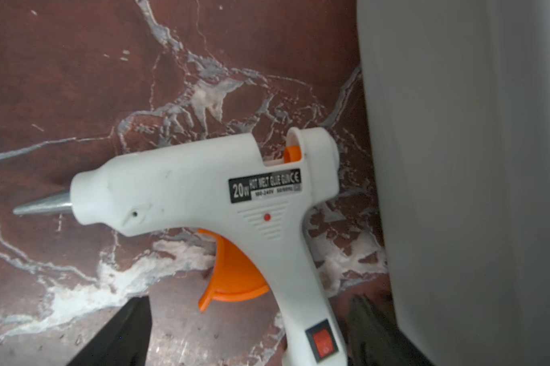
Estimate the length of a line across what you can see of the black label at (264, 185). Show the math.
Real span ≈ 2.9 cm
Edges: (229, 191), (301, 179)
Span in the image = √((301 − 229)² + (191 − 179)²) = 73 px
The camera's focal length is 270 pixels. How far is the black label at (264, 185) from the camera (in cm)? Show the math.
Distance from the camera = focal length × real span ÷ span in the image = 270 × 2.9 ÷ 73 = 10.7 cm
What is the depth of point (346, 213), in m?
0.14
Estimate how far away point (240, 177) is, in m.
0.10
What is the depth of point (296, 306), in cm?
11.3
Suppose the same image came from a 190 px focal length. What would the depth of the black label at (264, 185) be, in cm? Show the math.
Distance from the camera = focal length × real span ÷ span in the image = 190 × 2.9 ÷ 73 = 7.5 cm
